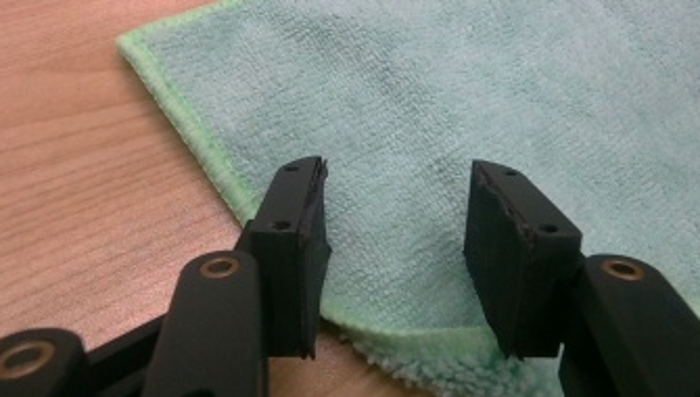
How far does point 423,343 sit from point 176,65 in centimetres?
8.6

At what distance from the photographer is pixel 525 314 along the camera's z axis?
0.242 feet

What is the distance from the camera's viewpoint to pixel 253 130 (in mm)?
108

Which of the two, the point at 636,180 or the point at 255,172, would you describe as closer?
the point at 255,172

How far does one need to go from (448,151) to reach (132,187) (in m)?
0.077

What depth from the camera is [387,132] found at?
0.115 metres

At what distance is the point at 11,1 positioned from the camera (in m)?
0.126

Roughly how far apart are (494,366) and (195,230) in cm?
7.3

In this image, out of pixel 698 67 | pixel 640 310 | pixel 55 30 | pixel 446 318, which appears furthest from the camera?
pixel 698 67

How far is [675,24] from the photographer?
0.547 ft

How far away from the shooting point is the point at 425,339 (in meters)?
0.092

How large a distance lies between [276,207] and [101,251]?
4.8cm

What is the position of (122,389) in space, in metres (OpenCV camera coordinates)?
(-0.032, 0.027, 0.063)

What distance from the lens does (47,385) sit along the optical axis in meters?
0.053

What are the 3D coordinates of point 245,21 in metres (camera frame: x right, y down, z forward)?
(-0.028, -0.047, 0.123)

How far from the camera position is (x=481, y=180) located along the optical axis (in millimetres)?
92

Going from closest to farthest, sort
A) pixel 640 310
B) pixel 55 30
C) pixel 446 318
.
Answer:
pixel 640 310 → pixel 446 318 → pixel 55 30

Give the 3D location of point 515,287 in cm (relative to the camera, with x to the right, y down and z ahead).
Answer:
(2.8, 1.5, 7.6)

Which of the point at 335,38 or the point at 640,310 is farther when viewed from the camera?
the point at 335,38

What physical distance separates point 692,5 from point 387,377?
187mm

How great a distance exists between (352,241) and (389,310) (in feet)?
0.055

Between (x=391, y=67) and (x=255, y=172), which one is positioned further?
(x=391, y=67)

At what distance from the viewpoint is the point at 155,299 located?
10.0 centimetres
